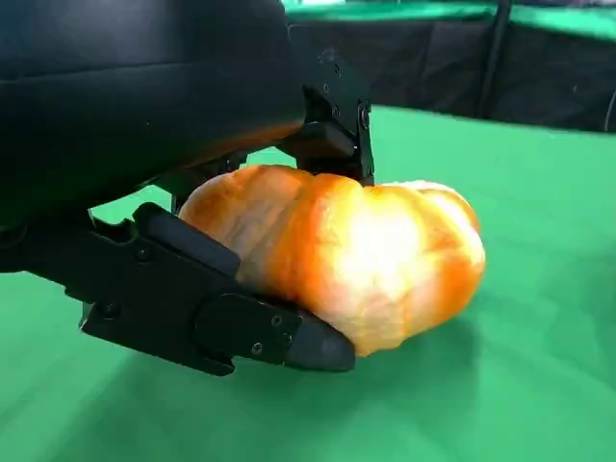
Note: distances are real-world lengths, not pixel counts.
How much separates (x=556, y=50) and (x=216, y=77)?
2.924 feet

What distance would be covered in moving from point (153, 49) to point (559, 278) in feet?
0.684

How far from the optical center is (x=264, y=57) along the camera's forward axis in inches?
3.11

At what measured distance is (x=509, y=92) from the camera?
80.0 cm

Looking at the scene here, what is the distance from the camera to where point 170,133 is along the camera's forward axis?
2.58 inches

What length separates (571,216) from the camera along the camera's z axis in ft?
0.818

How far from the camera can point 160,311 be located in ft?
0.270

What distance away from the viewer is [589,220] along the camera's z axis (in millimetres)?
243

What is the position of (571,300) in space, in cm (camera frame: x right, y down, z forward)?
(12.3, 3.3, 17.8)

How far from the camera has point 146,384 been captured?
154 millimetres

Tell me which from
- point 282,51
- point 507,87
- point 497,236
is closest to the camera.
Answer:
point 282,51

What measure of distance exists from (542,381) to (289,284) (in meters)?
0.106

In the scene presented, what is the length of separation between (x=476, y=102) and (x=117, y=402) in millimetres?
903

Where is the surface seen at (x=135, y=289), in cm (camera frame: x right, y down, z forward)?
(-3.7, 1.2, 7.9)

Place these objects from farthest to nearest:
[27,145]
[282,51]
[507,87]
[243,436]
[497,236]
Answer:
[507,87] → [497,236] → [243,436] → [282,51] → [27,145]

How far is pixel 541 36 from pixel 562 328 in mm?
794

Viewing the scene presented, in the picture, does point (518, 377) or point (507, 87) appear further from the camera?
point (507, 87)

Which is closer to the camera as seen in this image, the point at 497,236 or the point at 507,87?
the point at 497,236

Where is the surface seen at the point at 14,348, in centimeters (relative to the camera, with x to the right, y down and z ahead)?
(-13.9, 5.5, 17.5)

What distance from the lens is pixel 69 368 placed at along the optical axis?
6.43 inches

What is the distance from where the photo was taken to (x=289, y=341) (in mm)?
99

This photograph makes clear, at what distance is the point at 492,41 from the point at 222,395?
0.873 m

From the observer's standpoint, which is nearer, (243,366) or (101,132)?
(101,132)
